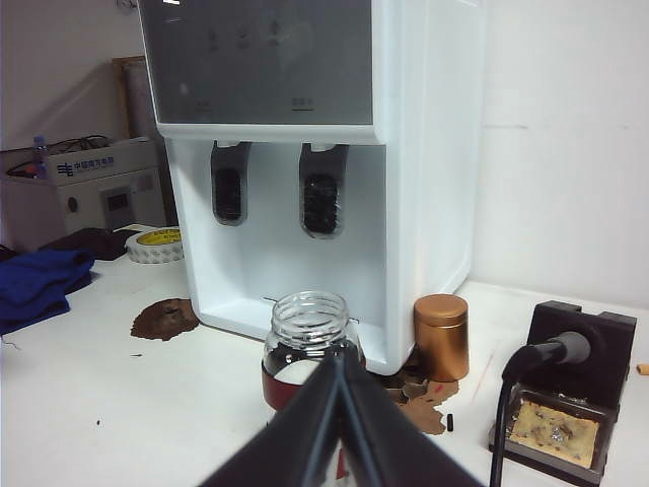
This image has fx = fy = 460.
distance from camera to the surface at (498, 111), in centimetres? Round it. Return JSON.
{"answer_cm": 53}
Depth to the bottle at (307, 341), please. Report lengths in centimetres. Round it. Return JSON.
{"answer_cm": 26}
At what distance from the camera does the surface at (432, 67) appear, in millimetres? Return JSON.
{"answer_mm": 374}
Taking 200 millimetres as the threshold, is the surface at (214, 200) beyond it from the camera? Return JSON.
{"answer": true}
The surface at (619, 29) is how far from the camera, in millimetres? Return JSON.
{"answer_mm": 449}
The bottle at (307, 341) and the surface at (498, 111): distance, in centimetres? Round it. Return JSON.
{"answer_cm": 39}
